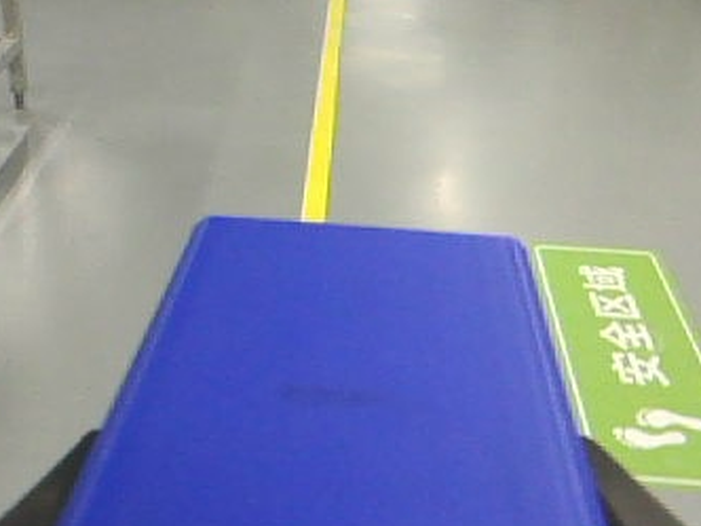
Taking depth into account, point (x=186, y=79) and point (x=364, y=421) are 3.0 m apart.
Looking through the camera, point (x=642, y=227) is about 2.4 m away.
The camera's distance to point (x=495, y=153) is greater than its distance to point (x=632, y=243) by 0.4 m.
